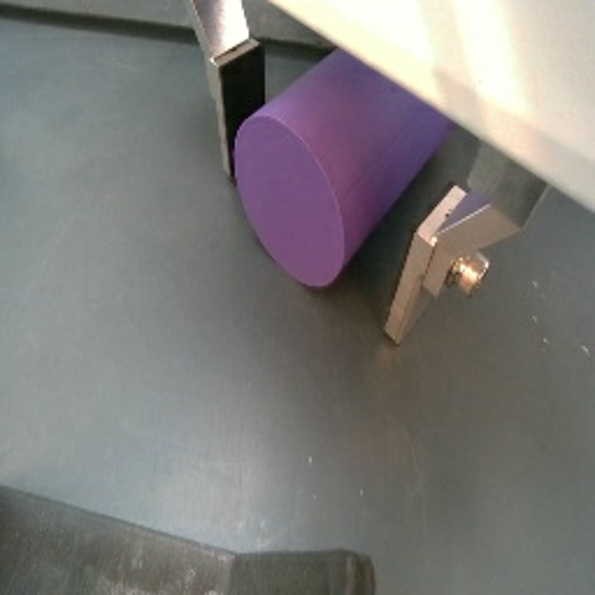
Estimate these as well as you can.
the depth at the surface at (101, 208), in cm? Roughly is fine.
around 16 cm

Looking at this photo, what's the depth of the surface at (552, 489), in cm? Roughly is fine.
around 11 cm

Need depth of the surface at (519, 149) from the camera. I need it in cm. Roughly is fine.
around 7 cm

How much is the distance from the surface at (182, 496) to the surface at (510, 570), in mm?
around 91 mm

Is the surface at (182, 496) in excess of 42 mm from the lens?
yes

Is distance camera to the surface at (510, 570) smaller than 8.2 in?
yes

